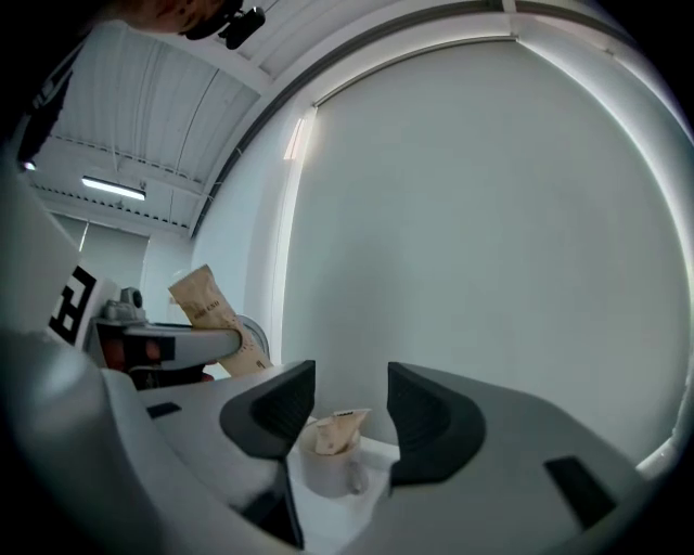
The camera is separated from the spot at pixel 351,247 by 46.7 centimetres.
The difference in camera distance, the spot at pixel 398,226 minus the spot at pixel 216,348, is 28.7 centimetres.
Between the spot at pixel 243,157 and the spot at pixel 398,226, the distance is 184.4 centimetres.
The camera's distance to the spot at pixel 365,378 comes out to 37.1 centimetres.
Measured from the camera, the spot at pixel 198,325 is 13.2 centimetres away.
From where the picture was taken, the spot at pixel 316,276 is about 52.3 centimetres away.
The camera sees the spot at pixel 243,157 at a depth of 127.8 centimetres.
